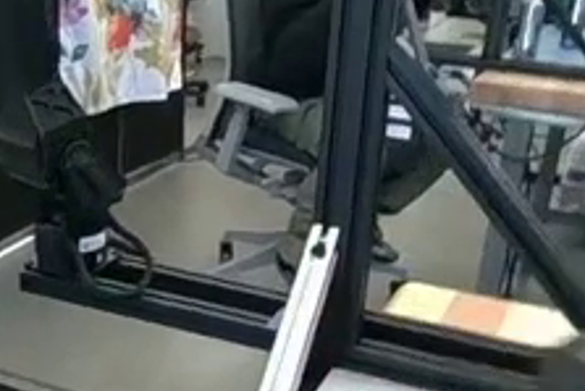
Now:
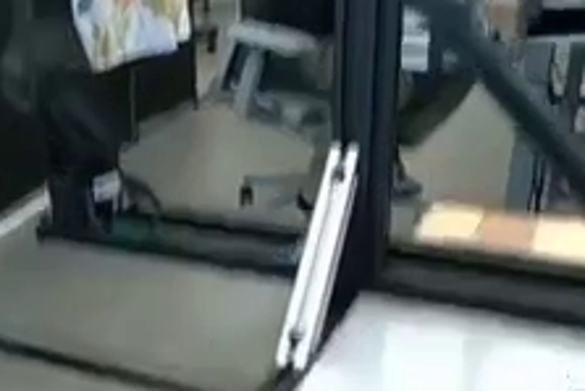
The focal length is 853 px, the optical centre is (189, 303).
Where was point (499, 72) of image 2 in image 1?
[474, 160]
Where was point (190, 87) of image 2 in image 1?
[177, 138]
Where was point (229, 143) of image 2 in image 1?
[211, 196]
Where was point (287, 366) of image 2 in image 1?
out of view
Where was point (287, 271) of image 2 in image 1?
[264, 335]
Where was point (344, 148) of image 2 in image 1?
[326, 227]
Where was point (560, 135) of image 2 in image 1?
[528, 223]
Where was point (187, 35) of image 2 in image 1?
[178, 86]
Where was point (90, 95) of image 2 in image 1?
[83, 153]
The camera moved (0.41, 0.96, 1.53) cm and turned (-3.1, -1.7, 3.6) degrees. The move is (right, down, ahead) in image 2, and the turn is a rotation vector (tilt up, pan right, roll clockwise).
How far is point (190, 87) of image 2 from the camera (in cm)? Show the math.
In image 1: (177, 138)
Lens distortion: small
With the camera's turn undone = (177, 138) rotated by (3.1, 1.7, -3.6) degrees = (190, 90)
Disparity in y = 90 − 87 = 3 px, too small to triangulate
Depth by eye ≈ 367.1 cm
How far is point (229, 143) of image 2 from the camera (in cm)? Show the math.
In image 1: (211, 196)
Lens distortion: small
With the camera's turn undone = (211, 196) rotated by (3.1, 1.7, -3.6) degrees = (228, 147)
Disparity in y = 147 − 143 = 4 px, too small to triangulate
Depth by eye ≈ 338.8 cm
